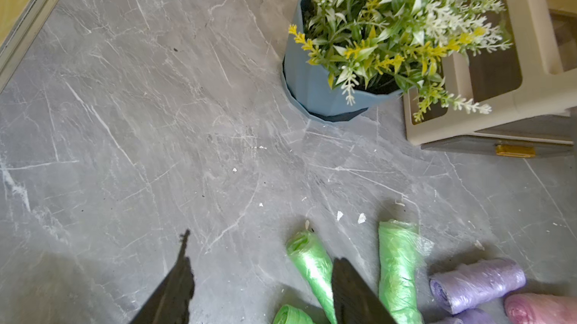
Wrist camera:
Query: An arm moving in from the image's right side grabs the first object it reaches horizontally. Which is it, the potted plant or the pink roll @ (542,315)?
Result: the pink roll
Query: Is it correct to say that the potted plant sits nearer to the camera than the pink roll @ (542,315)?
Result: yes
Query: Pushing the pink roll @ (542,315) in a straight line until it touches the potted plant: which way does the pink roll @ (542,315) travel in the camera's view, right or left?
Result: left
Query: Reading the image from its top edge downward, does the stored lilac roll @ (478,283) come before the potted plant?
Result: no
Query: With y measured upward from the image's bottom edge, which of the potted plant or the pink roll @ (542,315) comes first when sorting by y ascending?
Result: the pink roll
